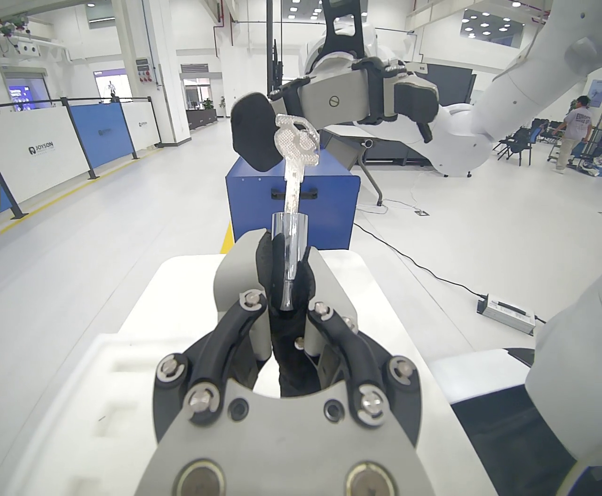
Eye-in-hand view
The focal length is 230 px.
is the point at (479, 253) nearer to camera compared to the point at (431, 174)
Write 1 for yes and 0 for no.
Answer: 1
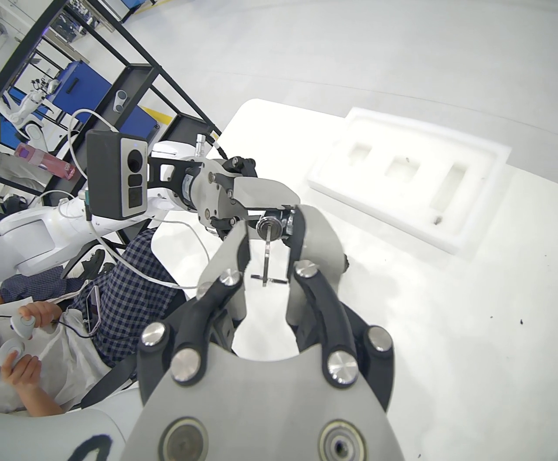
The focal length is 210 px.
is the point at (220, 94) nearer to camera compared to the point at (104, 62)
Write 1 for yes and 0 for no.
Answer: 1
